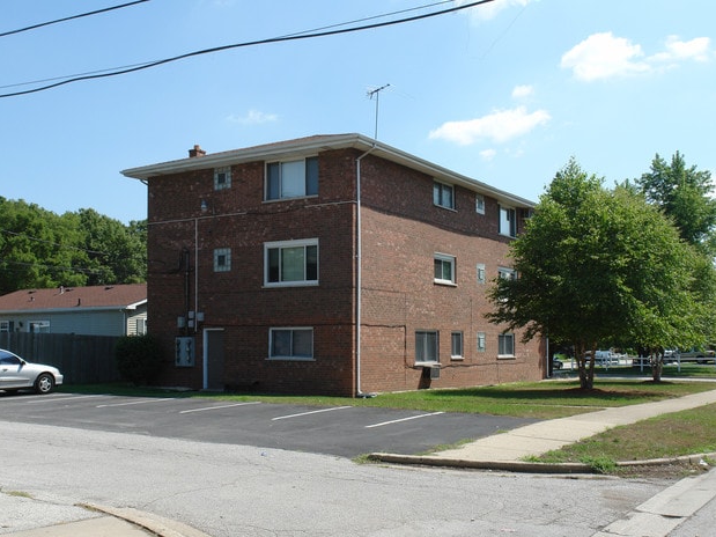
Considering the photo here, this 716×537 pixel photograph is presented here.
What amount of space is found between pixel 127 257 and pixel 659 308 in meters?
57.1

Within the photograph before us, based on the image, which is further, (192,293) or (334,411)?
(192,293)

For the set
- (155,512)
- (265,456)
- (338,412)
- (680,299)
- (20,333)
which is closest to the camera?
(155,512)

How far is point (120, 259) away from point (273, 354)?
51.2 m

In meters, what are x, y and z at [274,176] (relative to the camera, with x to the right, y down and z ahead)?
(-2.69, -2.97, 24.58)

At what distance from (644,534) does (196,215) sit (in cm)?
2093

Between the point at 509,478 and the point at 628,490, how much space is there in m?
1.55

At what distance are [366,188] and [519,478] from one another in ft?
46.5

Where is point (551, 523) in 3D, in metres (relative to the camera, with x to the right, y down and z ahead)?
(1.93, 2.54, 7.61)

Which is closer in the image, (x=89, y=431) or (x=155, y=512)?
(x=155, y=512)

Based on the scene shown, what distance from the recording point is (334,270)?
2300cm

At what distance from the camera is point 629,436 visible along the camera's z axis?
43.8ft

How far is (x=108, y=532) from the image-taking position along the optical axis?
675 cm

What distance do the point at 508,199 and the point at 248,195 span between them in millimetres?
11918

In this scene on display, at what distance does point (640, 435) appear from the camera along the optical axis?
13.5 meters

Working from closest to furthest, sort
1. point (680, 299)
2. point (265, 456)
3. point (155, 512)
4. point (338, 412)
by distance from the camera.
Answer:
1. point (155, 512)
2. point (265, 456)
3. point (338, 412)
4. point (680, 299)

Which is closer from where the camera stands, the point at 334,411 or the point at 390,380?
the point at 334,411

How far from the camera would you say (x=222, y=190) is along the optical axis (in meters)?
25.5

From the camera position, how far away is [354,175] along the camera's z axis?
2297cm

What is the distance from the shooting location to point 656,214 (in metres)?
24.5

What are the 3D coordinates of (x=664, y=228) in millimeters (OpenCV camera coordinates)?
(9496, -1237, 23669)

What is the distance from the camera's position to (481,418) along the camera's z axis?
16.3 meters

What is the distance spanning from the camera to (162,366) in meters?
26.3
